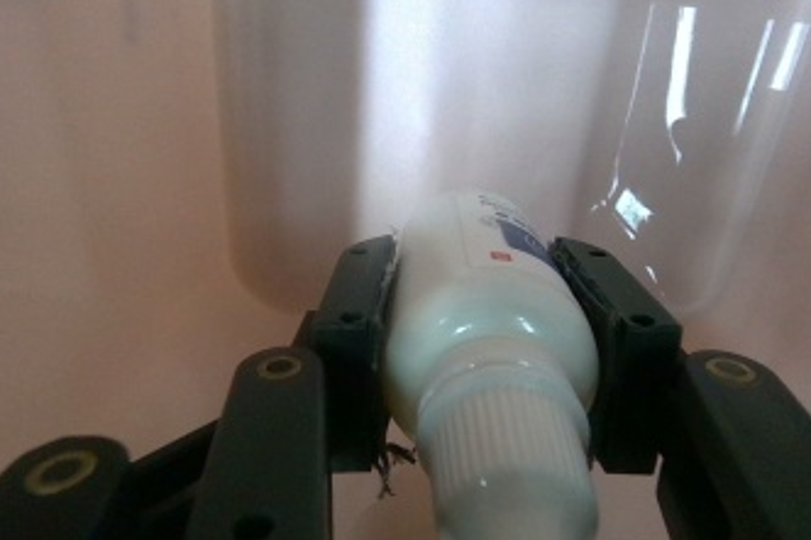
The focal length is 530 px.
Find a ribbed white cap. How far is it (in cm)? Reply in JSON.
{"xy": [506, 485], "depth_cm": 5.8}
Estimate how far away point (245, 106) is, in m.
0.133
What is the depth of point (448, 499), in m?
0.060
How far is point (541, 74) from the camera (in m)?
0.130
